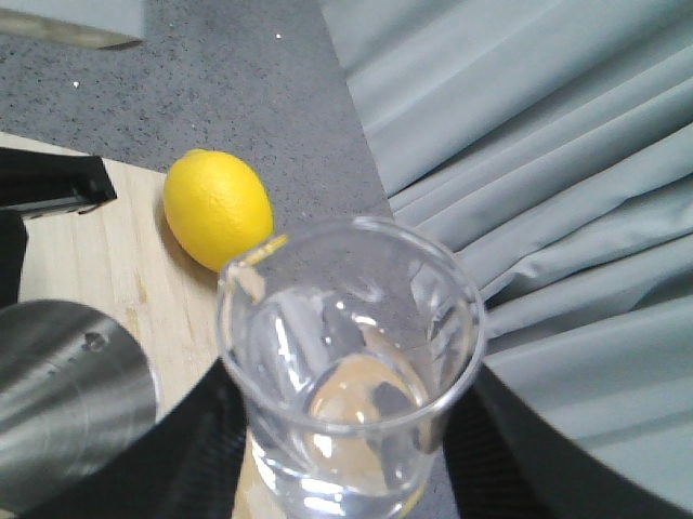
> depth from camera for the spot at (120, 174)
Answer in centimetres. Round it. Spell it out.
thirty-three centimetres
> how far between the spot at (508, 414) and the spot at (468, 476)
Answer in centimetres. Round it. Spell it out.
two centimetres
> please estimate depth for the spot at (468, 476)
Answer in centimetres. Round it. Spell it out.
ten centimetres
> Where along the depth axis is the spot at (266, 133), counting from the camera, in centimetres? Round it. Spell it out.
fifty-three centimetres
